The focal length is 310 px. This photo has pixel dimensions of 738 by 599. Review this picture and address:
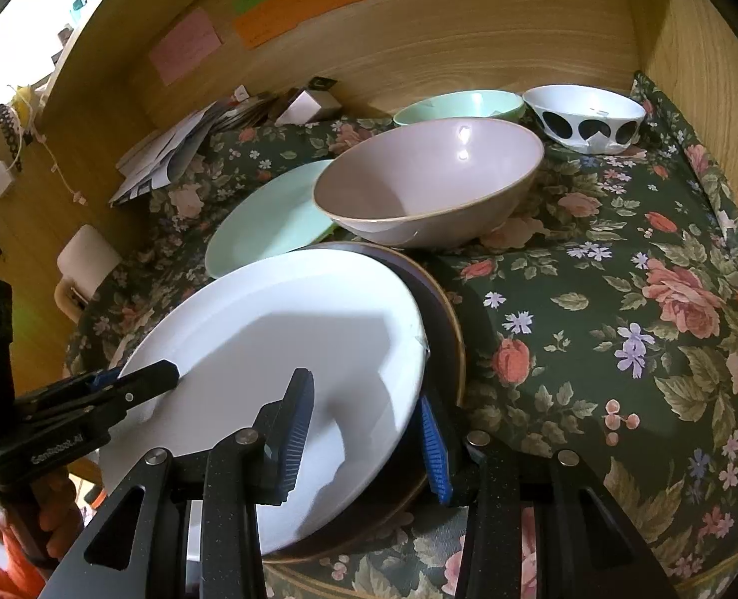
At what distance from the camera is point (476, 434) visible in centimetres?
7.7

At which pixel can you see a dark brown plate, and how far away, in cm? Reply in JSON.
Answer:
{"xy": [443, 323], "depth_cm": 13.6}

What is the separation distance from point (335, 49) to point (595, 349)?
420 mm

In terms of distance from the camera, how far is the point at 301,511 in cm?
9.1

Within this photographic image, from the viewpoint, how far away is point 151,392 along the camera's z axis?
0.142 metres

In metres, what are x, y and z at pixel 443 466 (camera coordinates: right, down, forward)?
(0.020, 0.044, 0.071)

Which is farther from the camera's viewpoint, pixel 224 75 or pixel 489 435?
pixel 224 75

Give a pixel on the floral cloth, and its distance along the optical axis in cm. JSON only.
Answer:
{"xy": [616, 298], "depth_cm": 12.1}

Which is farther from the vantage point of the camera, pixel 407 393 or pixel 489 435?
pixel 407 393

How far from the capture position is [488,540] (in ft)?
0.141

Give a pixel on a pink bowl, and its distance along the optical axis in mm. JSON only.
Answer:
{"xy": [427, 178], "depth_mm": 240}

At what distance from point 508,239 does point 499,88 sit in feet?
0.863

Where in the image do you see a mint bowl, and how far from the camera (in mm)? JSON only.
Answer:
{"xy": [462, 103], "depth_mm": 314}

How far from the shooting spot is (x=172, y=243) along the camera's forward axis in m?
0.396

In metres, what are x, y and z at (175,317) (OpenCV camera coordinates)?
(-0.137, 0.012, 0.188)

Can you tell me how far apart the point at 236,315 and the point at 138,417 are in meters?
0.096

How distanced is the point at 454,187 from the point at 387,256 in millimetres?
103

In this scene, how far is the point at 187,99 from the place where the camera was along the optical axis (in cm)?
37.3

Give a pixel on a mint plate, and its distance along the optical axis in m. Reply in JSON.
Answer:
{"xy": [268, 218], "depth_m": 0.325}

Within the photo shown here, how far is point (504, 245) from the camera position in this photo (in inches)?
7.22

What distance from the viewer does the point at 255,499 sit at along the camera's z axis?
0.200ft

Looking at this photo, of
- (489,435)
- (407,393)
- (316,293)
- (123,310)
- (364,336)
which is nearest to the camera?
(489,435)

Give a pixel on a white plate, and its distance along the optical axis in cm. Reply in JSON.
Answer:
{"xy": [268, 343], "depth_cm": 16.6}
